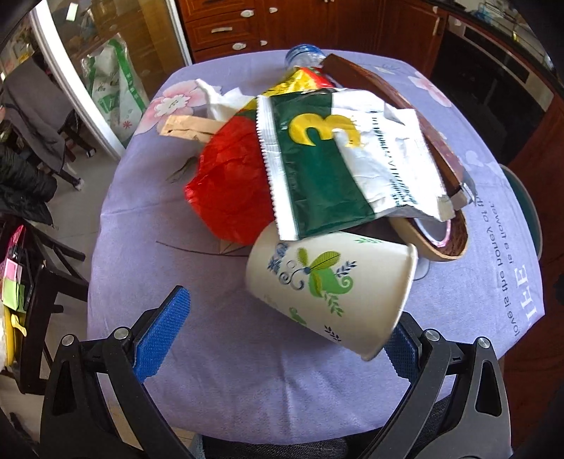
**Given pixel (127, 283) and pixel (411, 178), return the one farther from the camera.**
pixel (127, 283)

**Estimate how far from the lens pixel (166, 372) is. Use cm. Round it. Digits only.**
13

**Pixel (222, 386) from pixel (333, 344), distance in cm? Round it. Digits only.**
9

**Please determine whether pixel (222, 386) is closer to the camera than pixel (283, 86). Write 1 for yes and 0 for no.**
1

**How far is pixel (333, 344) from me, looking through this camera in cm? Round it. Digits only.**
13

